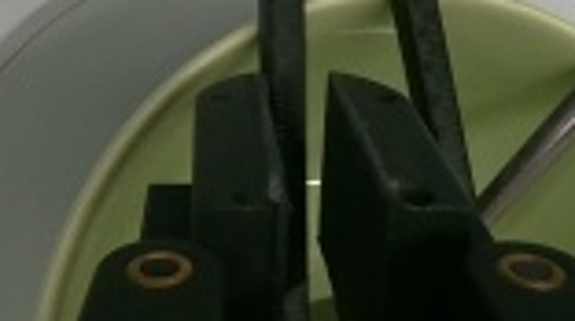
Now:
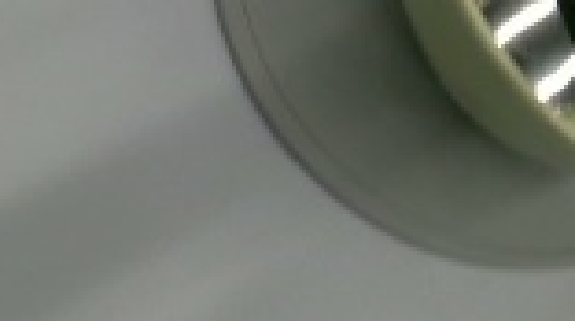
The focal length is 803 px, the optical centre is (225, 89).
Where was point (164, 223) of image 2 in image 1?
out of view
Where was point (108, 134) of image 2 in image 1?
out of view
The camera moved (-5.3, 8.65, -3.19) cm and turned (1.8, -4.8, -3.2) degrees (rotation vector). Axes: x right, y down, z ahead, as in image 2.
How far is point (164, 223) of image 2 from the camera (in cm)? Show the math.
Match in image 1: out of view, so can't triangulate
Estimated depth: about 18.5 cm
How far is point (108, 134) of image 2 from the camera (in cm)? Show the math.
Match in image 1: out of view, so can't triangulate
Estimated depth: about 18.7 cm
